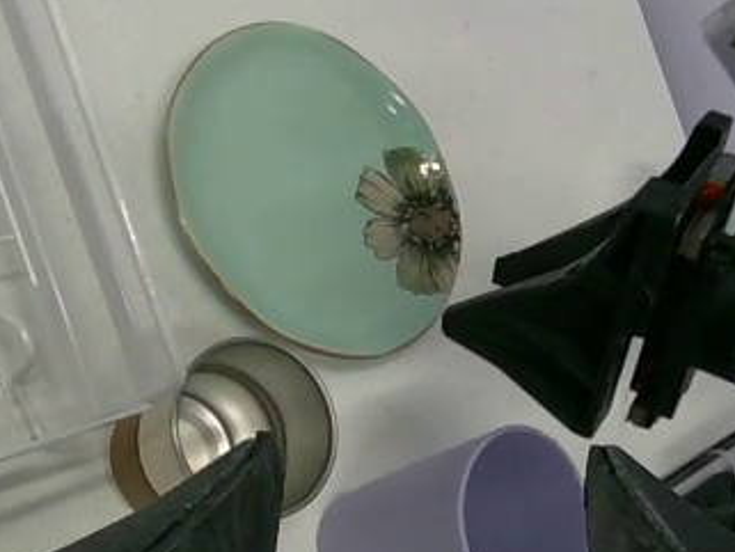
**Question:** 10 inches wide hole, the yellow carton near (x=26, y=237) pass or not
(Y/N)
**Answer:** No yellow carton in view, so I can't say.

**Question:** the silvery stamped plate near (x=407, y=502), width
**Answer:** I can't tell, because I don't see any silvery stamped plate.

